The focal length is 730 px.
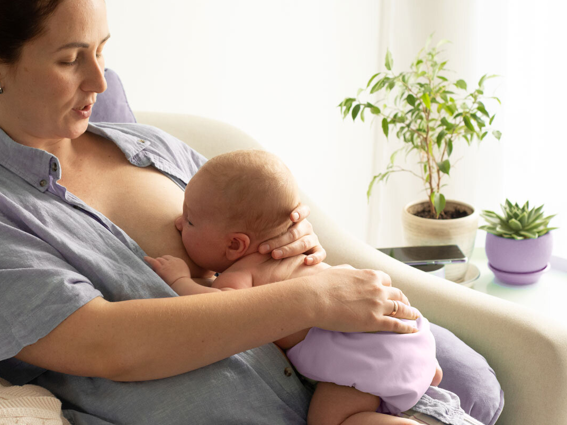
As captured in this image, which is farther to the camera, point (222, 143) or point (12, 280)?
point (222, 143)

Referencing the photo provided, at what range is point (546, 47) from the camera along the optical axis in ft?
8.40

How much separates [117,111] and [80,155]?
0.26 meters

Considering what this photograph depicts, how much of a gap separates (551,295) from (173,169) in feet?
3.59

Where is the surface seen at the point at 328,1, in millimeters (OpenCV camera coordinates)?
(164, -772, 2704)

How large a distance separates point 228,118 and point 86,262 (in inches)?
52.6

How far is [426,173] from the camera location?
8.03ft

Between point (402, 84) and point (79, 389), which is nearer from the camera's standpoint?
point (79, 389)

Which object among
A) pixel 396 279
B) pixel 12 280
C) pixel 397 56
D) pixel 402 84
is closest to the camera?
pixel 12 280

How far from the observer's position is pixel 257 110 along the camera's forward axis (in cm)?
259

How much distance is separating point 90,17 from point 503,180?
1.91 metres

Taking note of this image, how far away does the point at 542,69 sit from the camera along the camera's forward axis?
2.59 metres

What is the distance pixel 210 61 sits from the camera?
2.38 meters

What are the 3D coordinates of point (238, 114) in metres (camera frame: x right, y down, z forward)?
(-0.16, -0.34, 2.53)

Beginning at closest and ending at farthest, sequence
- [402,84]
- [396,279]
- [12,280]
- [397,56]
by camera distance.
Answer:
[12,280]
[396,279]
[402,84]
[397,56]

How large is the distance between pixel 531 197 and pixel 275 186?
5.49 feet

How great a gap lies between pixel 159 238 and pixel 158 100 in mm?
930

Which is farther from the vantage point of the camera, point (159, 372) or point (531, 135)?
point (531, 135)

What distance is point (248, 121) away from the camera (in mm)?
2580

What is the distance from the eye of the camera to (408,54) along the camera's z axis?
9.67 feet

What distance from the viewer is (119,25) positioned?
2060 millimetres

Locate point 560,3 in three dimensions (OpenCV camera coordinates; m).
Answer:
(0.92, -0.70, 2.49)

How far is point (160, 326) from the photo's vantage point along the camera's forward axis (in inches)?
45.4
